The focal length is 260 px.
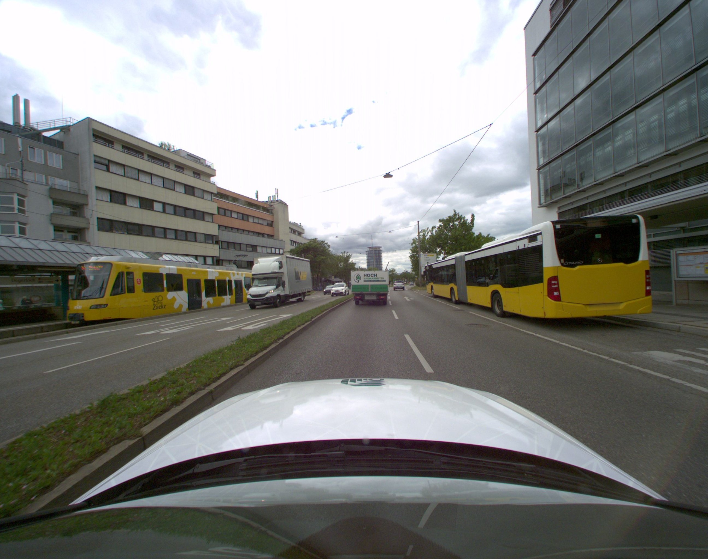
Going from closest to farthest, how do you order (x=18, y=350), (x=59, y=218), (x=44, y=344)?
(x=18, y=350)
(x=44, y=344)
(x=59, y=218)

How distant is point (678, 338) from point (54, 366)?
44.7ft

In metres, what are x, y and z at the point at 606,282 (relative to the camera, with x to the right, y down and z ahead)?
(6.54, 0.12, 6.99)

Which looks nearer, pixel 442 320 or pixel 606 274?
pixel 606 274

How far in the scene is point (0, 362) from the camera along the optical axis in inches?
245

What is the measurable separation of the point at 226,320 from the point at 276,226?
64.5 meters

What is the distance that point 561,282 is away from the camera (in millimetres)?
7106

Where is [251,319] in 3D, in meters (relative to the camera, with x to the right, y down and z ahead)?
(-4.82, 1.83, 11.90)

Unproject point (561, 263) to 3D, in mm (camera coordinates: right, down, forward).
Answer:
(5399, -383, 7072)

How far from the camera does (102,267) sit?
13.8 m

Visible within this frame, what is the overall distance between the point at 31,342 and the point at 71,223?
32.0 metres

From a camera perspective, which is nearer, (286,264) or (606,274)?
(606,274)

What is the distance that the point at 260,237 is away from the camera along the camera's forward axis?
65108 millimetres

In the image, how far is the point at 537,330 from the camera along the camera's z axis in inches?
298

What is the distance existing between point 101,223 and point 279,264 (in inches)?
1199

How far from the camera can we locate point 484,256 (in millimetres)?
11452

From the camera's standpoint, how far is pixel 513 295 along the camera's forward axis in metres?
9.15

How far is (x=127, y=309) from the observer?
46.6 feet

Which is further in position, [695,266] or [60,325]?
[60,325]

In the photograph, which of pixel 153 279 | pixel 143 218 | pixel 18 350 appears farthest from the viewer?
pixel 143 218

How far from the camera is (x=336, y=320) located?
398 inches

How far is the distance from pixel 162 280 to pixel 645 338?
2450 centimetres

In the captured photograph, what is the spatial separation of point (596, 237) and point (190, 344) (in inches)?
438
